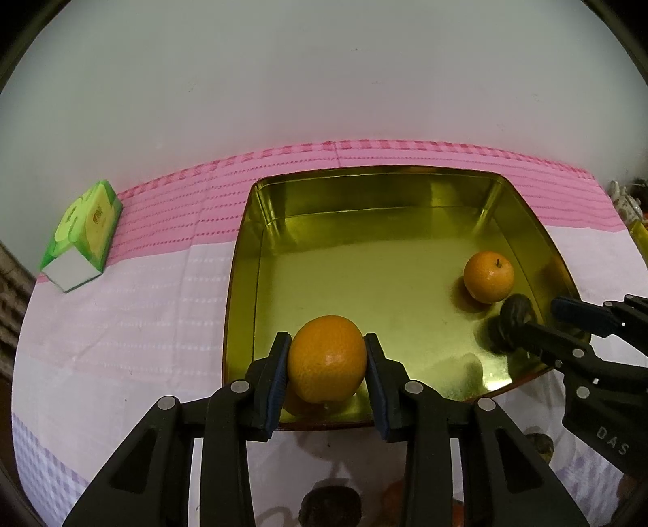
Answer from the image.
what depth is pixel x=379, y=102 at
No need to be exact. Depth: 25 centimeters.
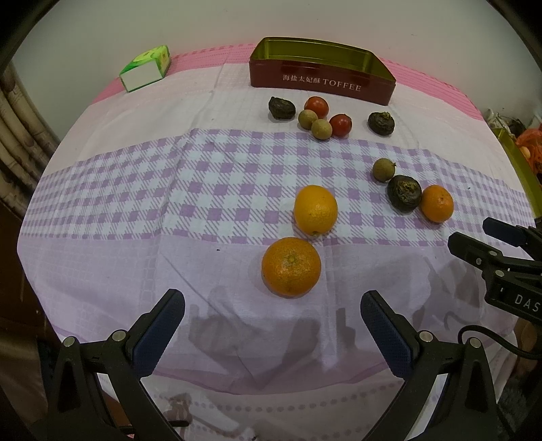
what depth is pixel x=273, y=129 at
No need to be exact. Depth: 23 centimeters.
